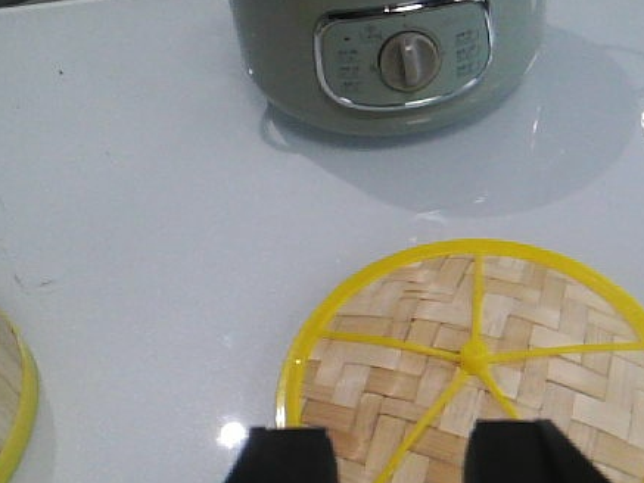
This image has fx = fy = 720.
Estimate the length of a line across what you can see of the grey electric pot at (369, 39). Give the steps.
True span ≈ 22.2 cm
Edge pixels: (240, 39), (540, 39)
Span in pixels = 540 - 240 = 300 px
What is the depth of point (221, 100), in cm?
61.7
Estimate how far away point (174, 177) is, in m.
0.559
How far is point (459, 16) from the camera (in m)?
0.472
